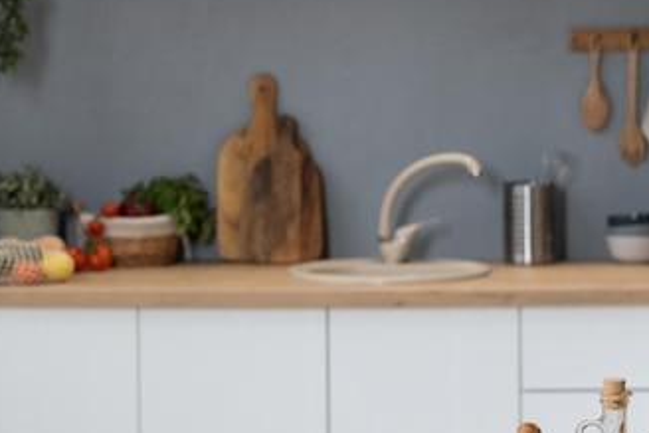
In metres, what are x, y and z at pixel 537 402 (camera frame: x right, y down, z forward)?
(0.53, 0.47, 5.04)

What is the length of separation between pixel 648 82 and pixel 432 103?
606 mm

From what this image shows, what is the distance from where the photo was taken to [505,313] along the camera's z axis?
5.04 m

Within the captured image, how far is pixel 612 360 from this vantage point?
5.04 metres

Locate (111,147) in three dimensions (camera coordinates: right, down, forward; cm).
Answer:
(-61, -20, 574)

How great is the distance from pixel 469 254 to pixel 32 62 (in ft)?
4.50

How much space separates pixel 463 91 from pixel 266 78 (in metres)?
0.56

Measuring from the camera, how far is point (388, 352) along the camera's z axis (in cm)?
505

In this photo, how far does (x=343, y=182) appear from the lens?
5729 mm

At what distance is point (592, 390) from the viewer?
5.05 meters

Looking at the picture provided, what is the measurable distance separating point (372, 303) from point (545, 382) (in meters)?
0.47

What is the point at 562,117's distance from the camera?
5690 millimetres

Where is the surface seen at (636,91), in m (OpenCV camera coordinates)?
(0.87, -0.35, 5.65)

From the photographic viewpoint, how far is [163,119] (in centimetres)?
574

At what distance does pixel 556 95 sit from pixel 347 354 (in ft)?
3.67

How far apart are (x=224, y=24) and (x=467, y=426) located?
143cm

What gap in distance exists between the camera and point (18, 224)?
5558 mm

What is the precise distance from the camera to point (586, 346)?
5045 mm
